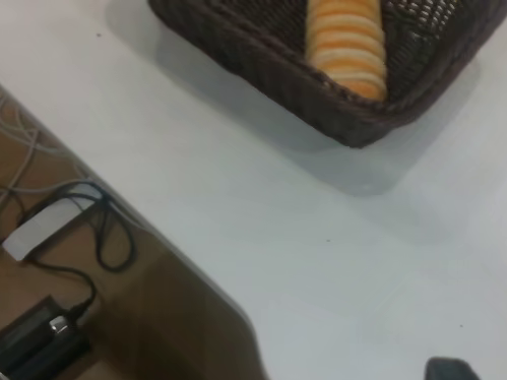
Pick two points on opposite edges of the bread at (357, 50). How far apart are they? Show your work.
Real span: about 6.1 cm
Edge pixels: (307, 50), (384, 50)
Apparent span = 384 - 307 = 77 px
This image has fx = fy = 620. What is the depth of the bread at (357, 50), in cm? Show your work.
Depth = focal length * real span / apparent span = 620 * 6.1 / 77 = 49.1 cm
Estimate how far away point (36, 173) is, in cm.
141.3
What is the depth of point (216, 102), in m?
0.513
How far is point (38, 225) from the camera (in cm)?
134.6
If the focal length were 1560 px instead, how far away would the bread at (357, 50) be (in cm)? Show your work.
Depth = focal length * real span / apparent span = 1560 * 6.1 / 77 = 123.6 cm
